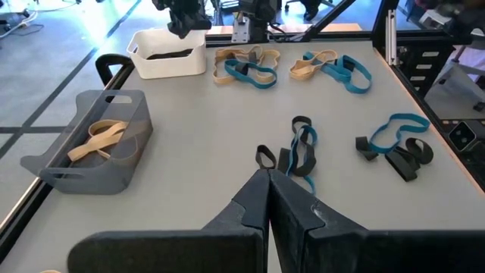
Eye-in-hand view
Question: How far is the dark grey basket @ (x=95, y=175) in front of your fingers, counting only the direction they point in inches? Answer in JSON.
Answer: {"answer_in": 8.9}

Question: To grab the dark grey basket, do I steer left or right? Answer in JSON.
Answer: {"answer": "left"}

